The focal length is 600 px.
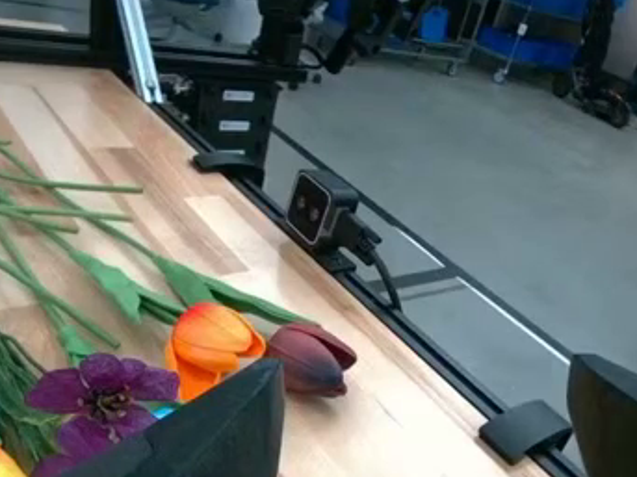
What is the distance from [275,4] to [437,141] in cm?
286.2

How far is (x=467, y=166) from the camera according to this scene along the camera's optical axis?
3.343 meters

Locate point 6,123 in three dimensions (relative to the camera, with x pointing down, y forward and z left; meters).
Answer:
(-0.094, 0.528, 0.256)

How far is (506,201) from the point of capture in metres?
2.980

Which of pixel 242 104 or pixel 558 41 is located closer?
pixel 242 104

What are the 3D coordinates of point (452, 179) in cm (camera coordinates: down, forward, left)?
(-30.6, 310.1, -70.0)

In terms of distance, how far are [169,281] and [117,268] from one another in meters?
0.032

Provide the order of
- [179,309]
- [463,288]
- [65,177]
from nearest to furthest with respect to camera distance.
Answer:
[179,309], [65,177], [463,288]

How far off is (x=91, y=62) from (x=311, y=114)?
2823mm

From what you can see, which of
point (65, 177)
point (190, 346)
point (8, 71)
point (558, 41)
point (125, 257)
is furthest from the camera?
point (558, 41)

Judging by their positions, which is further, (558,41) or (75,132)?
(558,41)

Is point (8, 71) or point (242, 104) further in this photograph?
point (242, 104)

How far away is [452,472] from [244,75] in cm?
67.5

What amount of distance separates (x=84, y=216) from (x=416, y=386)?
250 millimetres

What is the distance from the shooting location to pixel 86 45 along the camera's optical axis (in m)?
0.744

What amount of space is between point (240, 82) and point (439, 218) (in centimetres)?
186.9

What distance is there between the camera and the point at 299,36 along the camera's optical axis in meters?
0.876

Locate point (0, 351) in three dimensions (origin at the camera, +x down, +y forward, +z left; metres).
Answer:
(0.052, 0.282, 0.142)

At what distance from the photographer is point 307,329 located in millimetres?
320

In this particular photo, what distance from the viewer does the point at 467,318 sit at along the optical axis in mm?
1971

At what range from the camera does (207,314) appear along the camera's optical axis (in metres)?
0.308

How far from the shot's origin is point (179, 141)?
58.1cm

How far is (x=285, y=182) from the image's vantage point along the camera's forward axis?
2650mm
